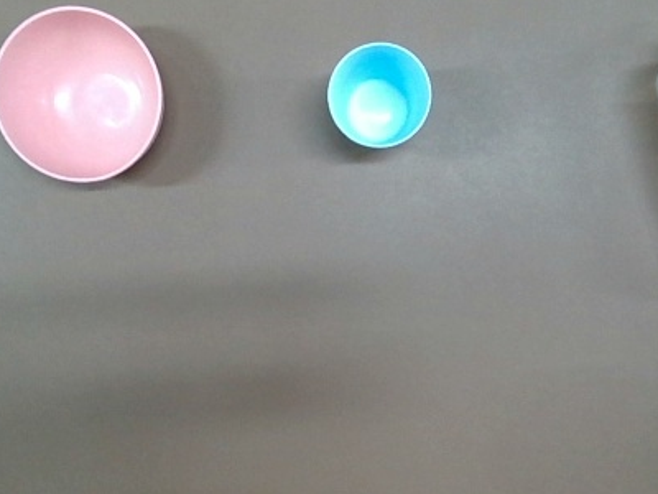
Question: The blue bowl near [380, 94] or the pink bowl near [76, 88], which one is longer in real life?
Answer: the pink bowl

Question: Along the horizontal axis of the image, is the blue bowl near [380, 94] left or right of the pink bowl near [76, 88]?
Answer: right

